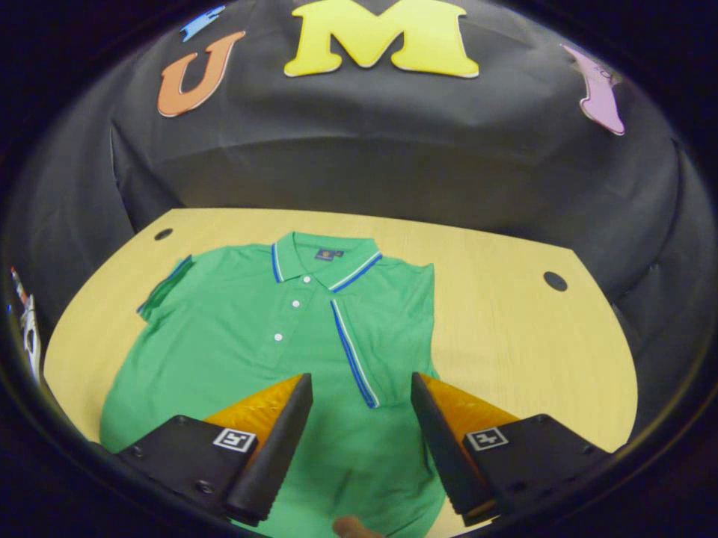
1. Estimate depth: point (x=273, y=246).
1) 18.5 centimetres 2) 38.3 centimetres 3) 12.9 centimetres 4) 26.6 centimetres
2) 38.3 centimetres
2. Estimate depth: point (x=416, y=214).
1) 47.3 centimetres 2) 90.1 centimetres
1) 47.3 centimetres
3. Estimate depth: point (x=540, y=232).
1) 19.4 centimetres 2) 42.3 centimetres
2) 42.3 centimetres
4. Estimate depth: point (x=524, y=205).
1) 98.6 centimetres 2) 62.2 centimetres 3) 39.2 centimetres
3) 39.2 centimetres
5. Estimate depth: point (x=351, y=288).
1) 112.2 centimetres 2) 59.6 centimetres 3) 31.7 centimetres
3) 31.7 centimetres
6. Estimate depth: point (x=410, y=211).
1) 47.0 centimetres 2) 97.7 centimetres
1) 47.0 centimetres
